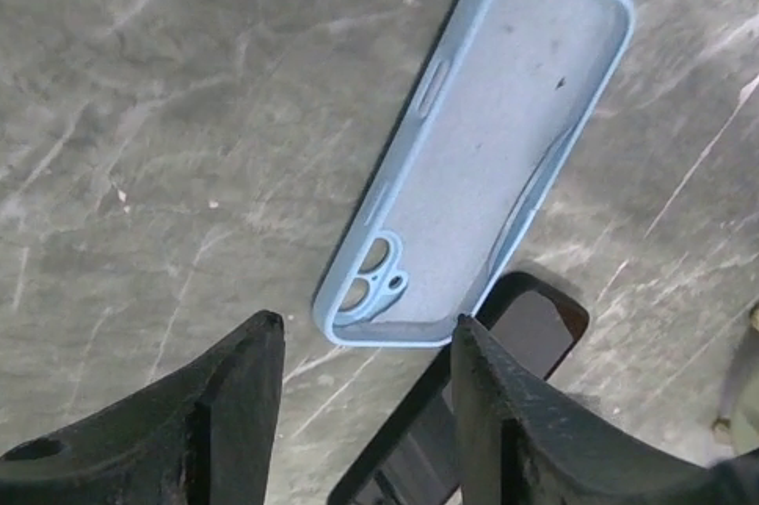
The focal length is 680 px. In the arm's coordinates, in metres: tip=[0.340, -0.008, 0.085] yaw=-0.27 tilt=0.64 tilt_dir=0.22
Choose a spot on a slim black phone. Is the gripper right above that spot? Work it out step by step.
Slim black phone: at (392, 491)
Going straight down, the gripper lands at: (233, 182)
Offset right in the picture ≈ 0.055 m
Offset up in the picture ≈ -0.186 m
Picture right, in the arm's axes = (cos(yaw), sin(yaw)) = (cos(-0.27), sin(-0.27)) = (0.964, -0.267)
Picture up, in the arm's axes = (-sin(yaw), cos(yaw)) = (0.267, 0.964)
Move = offset right * picture right + offset up * picture up = 0.055 * (0.964, -0.267) + (-0.186) * (0.267, 0.964) = (0.003, -0.194) m
New position = tip + move = (0.340, -0.008) + (0.003, -0.194) = (0.343, -0.202) m
Length of the move = sqrt(0.003^2 + (-0.194)^2) = 0.194 m
Lined up (within 0.02 m)? 0.194 >= 0.02, so no
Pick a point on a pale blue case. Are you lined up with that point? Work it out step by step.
Pale blue case: at (535, 36)
Going straight down, the gripper lands at: (233, 182)
Offset right in the picture ≈ 0.110 m
Offset up in the picture ≈ 0.027 m
Picture right, in the arm's axes = (cos(yaw), sin(yaw)) = (cos(-0.27), sin(-0.27)) = (0.964, -0.267)
Picture up, in the arm's axes = (-sin(yaw), cos(yaw)) = (0.267, 0.964)
Move = offset right * picture right + offset up * picture up = 0.110 * (0.964, -0.267) + 0.027 * (0.267, 0.964) = (0.113, -0.003) m
New position = tip + move = (0.340, -0.008) + (0.113, -0.003) = (0.453, -0.011) m
Length of the move = sqrt(0.113^2 + (-0.003)^2) = 0.113 m
Lined up (within 0.02 m)? 0.113 >= 0.02, so no
